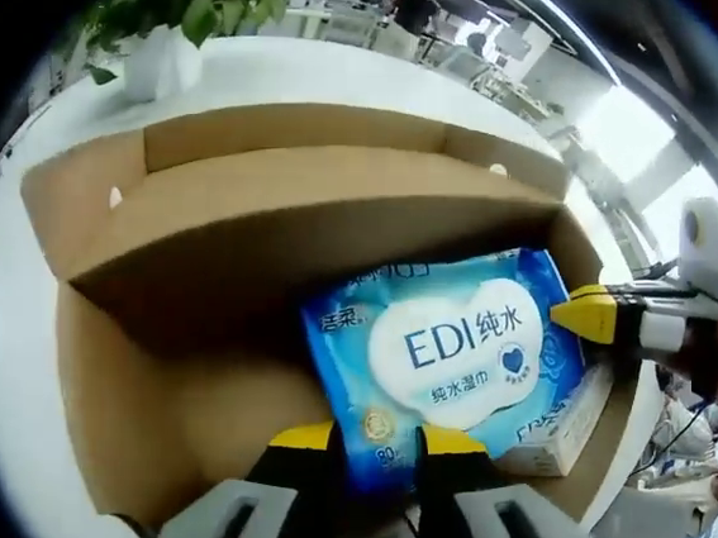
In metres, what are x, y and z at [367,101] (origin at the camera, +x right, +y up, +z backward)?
(0.008, 0.258, -0.351)

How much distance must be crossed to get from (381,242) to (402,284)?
2.7 cm

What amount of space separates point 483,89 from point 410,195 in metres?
4.474

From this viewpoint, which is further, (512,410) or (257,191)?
(512,410)

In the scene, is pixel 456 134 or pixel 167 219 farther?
pixel 456 134

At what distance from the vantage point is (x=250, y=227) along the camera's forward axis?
75 mm

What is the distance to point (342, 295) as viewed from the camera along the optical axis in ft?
0.409

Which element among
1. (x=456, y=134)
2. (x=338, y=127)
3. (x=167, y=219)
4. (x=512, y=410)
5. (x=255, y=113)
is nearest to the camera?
(x=167, y=219)

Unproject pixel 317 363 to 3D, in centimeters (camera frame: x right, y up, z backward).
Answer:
(-1.9, -4.1, -10.9)

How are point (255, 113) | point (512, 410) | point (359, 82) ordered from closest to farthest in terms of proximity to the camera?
point (512, 410) < point (255, 113) < point (359, 82)

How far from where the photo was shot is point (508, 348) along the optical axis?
0.123 metres

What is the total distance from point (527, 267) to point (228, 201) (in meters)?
0.168

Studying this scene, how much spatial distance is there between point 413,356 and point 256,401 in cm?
8.1

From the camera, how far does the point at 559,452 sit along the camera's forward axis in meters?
0.079

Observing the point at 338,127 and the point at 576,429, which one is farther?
the point at 338,127

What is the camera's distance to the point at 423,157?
0.688 feet

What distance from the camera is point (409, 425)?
0.100m

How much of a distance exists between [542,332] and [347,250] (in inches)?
4.93

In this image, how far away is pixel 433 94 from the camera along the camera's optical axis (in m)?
0.501

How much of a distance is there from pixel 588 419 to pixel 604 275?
17.23 inches

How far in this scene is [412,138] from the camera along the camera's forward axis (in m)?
0.246

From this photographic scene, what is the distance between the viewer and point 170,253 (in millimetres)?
64

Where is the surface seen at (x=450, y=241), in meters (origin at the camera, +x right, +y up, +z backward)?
(0.050, 0.016, -0.141)
